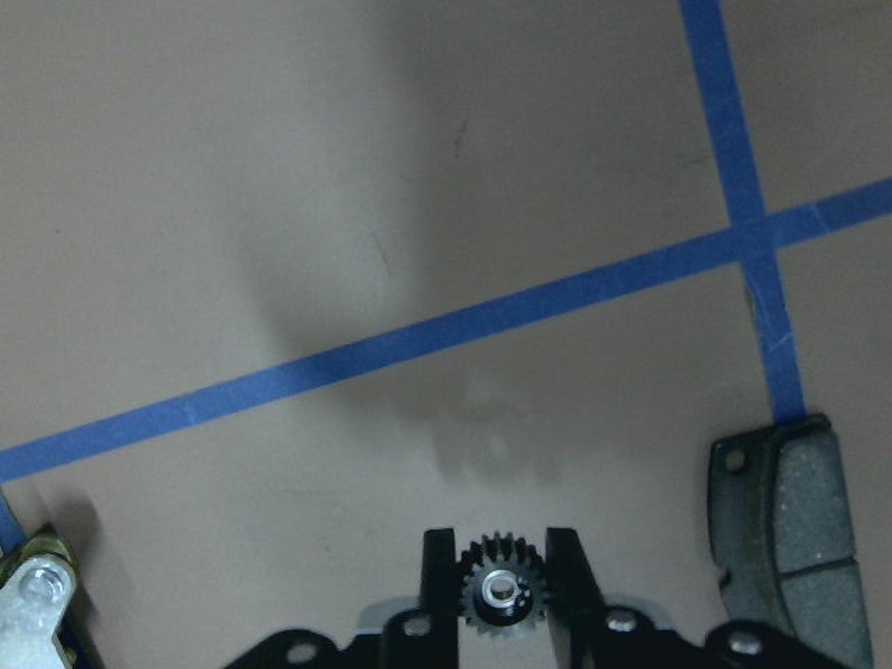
Input: Vertically, in the gripper's view, how far is the shoe @ (x=36, y=602) from the jaws' center line?
Output: Down 0.020 m.
Input: whats the distance gripper tips -> the small black bearing gear @ (x=499, y=597)
Output: About 0.008 m.
Input: What is the remaining forward travel for the fingers to reach the shoe @ (x=36, y=602)?
Output: About 0.019 m.
